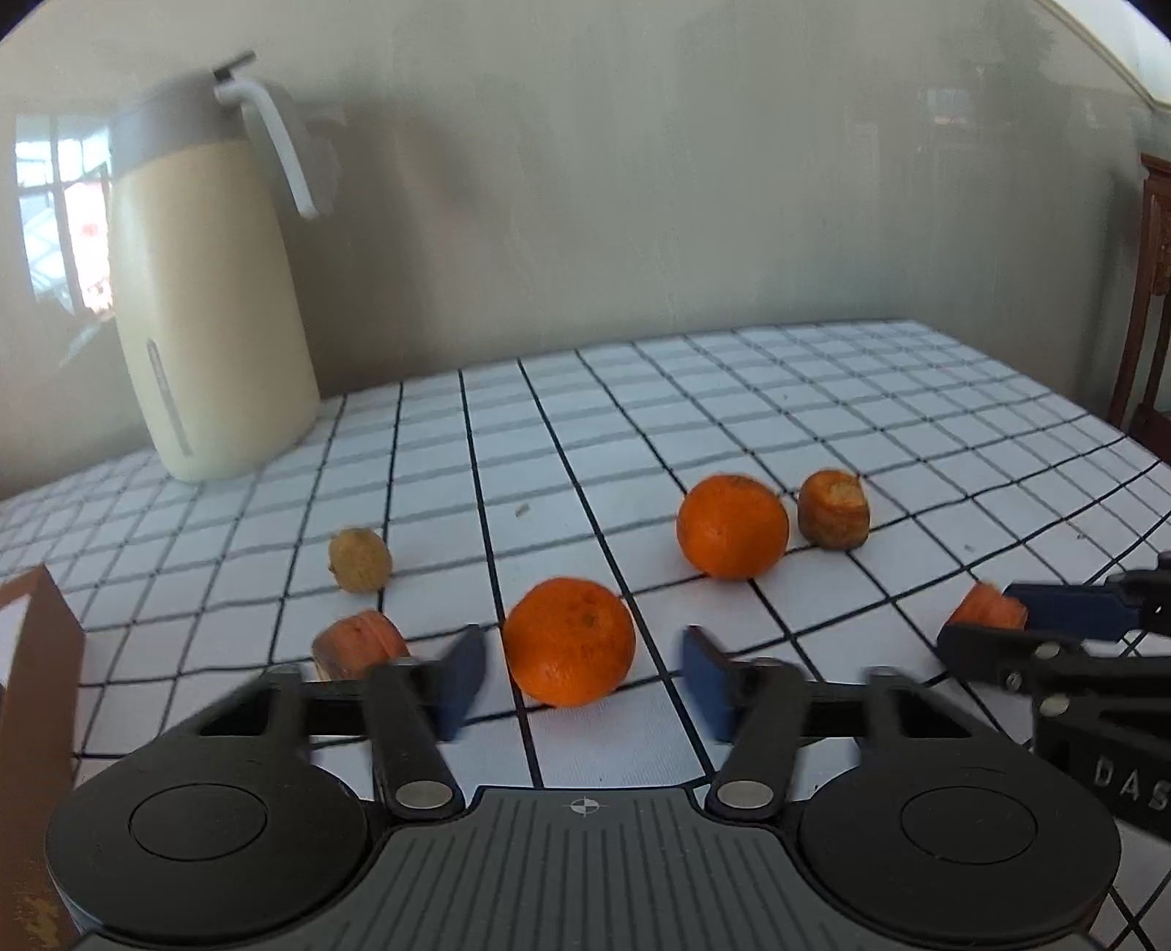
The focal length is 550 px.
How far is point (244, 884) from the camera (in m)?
0.039
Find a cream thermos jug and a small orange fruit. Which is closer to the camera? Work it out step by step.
Cream thermos jug: at (201, 282), depth ≈ 25.1 cm
Small orange fruit: at (571, 632), depth ≈ 15.3 cm
Depths: 15.3 < 25.1
Closer: small orange fruit
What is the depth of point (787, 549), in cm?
22.3
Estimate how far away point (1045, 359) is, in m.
0.645
